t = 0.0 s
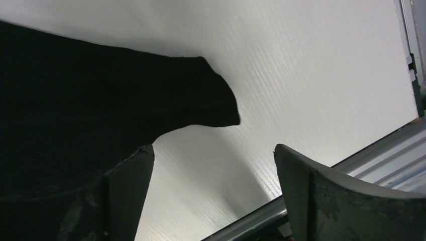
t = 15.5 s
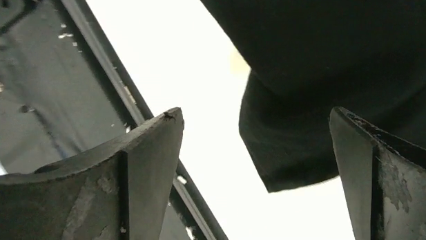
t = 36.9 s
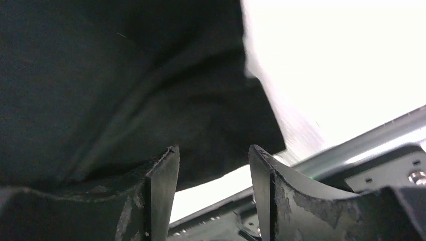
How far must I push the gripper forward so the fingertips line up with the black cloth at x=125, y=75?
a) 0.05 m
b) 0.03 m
a
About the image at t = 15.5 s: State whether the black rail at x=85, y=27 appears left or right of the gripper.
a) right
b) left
b
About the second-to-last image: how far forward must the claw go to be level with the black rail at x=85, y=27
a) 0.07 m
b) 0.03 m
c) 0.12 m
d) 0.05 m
a
